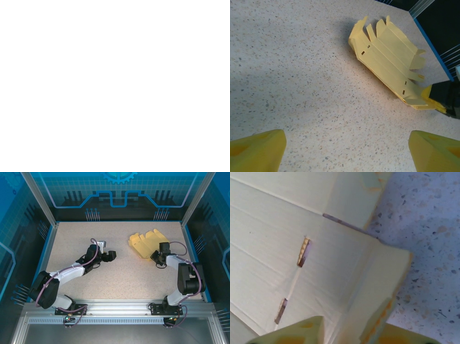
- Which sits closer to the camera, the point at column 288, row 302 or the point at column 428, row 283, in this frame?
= point at column 428, row 283
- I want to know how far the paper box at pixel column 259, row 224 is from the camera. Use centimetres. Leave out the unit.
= 14.2
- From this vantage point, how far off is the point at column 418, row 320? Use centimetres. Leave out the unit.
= 10.0
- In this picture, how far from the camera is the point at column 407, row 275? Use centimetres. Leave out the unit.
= 10.1
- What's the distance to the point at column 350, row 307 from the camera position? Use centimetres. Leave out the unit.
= 11.5
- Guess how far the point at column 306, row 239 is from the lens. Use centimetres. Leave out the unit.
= 12.5
